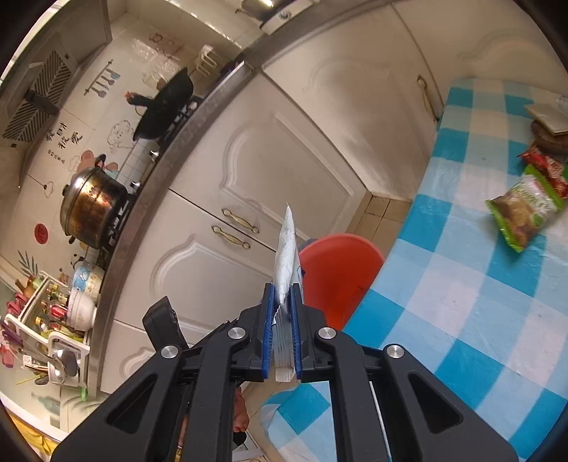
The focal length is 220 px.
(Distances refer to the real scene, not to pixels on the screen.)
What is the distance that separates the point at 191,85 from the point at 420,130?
2.369 feet

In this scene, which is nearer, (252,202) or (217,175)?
(217,175)

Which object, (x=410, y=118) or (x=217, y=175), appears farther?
(x=217, y=175)

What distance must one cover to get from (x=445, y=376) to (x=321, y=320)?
0.13 meters

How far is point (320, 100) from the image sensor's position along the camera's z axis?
1.668 ft

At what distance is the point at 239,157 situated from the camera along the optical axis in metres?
0.55

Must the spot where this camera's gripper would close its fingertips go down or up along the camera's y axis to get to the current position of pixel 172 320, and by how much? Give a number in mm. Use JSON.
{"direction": "down", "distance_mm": 40}

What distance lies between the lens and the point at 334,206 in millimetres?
792

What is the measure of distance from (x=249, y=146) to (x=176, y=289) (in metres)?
0.44

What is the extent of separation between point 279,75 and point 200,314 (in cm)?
73.1

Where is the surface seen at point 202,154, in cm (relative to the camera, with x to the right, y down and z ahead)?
(-20.5, -20.1, 49.1)

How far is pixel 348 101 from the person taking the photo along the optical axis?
0.46 metres

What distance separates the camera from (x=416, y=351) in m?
0.14

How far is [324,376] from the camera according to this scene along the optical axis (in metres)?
0.06

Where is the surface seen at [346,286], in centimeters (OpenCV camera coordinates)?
(14.6, 12.2, 49.9)

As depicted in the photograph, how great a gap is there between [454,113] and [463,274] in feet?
0.75

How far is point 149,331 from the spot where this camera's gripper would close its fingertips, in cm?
13.2

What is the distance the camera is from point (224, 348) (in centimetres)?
6.5

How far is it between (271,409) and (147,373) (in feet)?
0.76

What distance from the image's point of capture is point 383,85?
346 mm

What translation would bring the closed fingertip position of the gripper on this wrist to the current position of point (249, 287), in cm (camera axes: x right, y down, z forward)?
(-11.6, 12.8, 55.0)

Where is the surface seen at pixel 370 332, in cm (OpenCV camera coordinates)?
(7.8, 8.8, 17.4)

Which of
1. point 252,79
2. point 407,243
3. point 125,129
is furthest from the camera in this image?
point 125,129

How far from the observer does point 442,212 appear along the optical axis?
0.17 metres

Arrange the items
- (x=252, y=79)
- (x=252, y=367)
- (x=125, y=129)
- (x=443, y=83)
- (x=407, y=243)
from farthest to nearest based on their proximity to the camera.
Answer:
1. (x=125, y=129)
2. (x=252, y=79)
3. (x=443, y=83)
4. (x=407, y=243)
5. (x=252, y=367)

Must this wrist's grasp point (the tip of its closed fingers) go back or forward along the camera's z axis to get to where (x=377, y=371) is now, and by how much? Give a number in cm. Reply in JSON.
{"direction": "back", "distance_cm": 6.9}

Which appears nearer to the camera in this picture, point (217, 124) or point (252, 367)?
point (252, 367)
